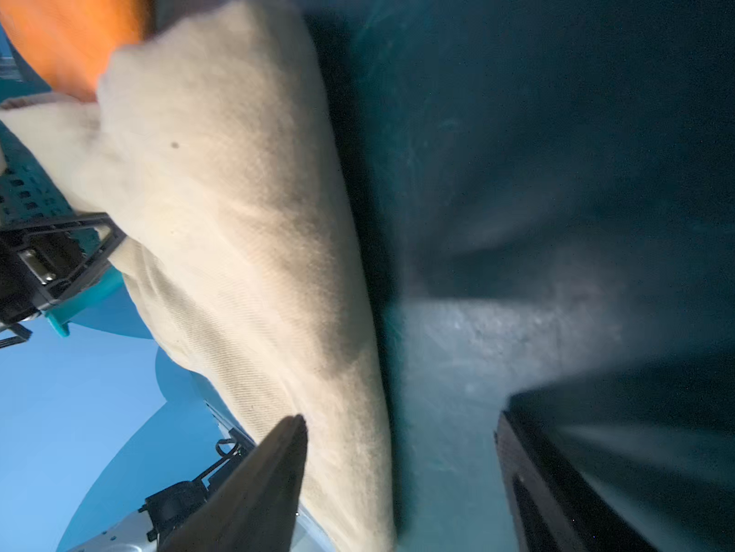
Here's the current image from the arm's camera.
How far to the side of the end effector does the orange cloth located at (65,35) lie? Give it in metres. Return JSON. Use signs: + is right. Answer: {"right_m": -0.159}
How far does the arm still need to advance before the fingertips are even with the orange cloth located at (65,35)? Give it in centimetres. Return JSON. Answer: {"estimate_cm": 11.1}
